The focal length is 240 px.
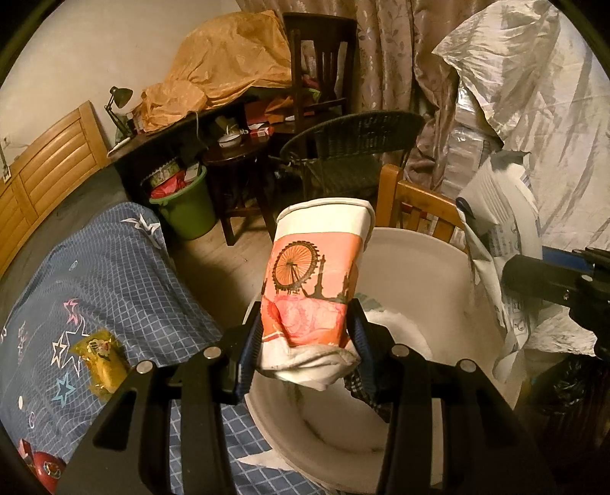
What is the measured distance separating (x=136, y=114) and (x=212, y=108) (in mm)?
649

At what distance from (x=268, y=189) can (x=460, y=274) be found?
99.9 cm

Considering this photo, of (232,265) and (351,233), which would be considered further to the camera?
(232,265)

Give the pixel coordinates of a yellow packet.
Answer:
[101, 358]

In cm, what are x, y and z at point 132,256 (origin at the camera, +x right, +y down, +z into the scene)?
(-31.8, 0.9, 33.7)

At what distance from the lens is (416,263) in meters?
0.256

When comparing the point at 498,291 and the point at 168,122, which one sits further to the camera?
the point at 168,122

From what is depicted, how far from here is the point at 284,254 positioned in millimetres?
113

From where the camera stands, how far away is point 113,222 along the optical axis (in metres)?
0.441

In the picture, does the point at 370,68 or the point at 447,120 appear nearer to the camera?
the point at 447,120

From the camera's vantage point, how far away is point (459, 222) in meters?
0.304

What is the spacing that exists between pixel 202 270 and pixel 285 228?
1012 millimetres

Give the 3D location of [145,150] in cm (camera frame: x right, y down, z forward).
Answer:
(-79.4, -49.3, 86.1)

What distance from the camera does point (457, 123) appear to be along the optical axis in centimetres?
50.2

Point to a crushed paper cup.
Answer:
[317, 282]

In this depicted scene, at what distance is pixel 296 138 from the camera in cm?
58.1

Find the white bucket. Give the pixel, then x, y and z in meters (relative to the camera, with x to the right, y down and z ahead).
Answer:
[427, 267], at (0.139, 0.018, 0.248)

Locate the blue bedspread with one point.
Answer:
(95, 274)

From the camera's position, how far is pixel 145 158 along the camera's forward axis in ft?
2.895

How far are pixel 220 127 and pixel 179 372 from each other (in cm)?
127.9

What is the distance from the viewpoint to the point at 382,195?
1.245ft
